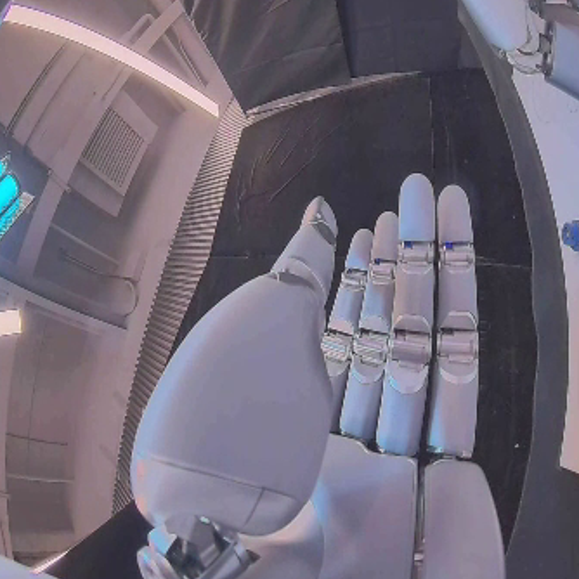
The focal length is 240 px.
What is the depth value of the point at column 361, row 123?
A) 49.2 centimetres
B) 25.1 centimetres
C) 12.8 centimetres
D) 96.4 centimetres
D

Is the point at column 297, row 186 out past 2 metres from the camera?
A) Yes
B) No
B

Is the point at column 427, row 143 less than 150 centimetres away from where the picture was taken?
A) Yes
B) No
A

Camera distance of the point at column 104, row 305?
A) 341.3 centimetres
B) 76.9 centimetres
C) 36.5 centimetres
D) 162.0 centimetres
D

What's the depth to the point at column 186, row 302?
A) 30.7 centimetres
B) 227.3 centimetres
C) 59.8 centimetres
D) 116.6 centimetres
D

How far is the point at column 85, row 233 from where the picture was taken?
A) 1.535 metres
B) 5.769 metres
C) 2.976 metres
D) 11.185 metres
A

